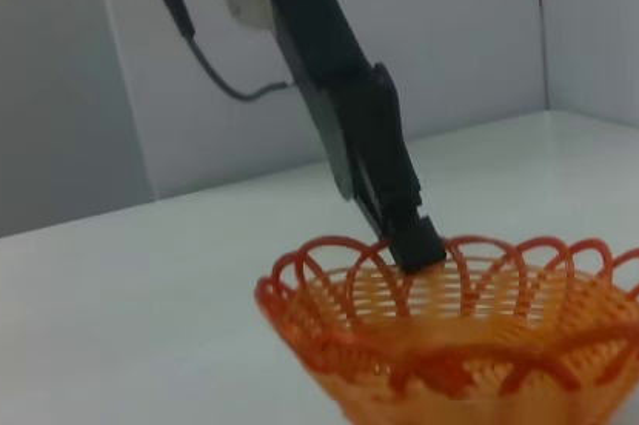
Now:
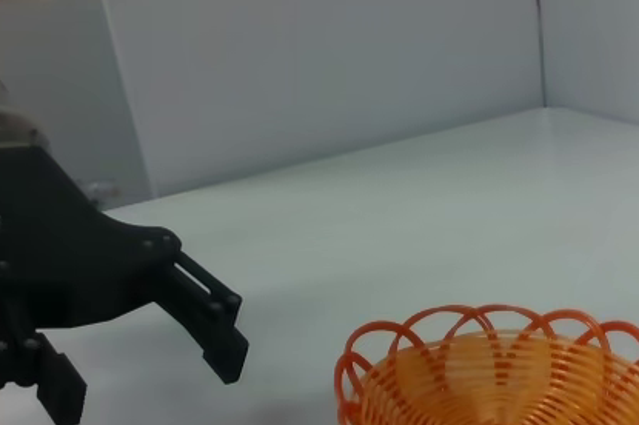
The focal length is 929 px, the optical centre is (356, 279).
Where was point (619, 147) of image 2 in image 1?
[620, 149]
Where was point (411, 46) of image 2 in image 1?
[413, 48]
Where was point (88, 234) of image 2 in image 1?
moved
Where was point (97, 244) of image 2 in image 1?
moved
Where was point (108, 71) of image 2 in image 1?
[110, 71]
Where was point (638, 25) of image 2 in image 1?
out of view
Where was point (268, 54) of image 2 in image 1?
[270, 55]
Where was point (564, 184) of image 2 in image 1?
[565, 186]
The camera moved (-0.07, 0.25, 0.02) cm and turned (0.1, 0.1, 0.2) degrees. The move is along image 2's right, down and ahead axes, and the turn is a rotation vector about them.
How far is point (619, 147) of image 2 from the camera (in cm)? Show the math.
Match in image 1: (620, 149)
Lens distortion: small
With the camera's turn undone = (620, 149) rotated by (-0.1, -0.1, -0.2) degrees = (618, 150)
Parallax in y = 150 − 147 = 3 px, too small to triangulate
Depth by eye ≈ 76.0 cm
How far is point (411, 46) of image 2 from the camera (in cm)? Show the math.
Match in image 1: (413, 48)
Lens distortion: small
With the camera's turn undone = (413, 48) rotated by (-0.1, -0.1, -0.2) degrees = (411, 50)
Parallax in y = 50 − 46 = 4 px, too small to triangulate
Depth by eye ≈ 88.2 cm
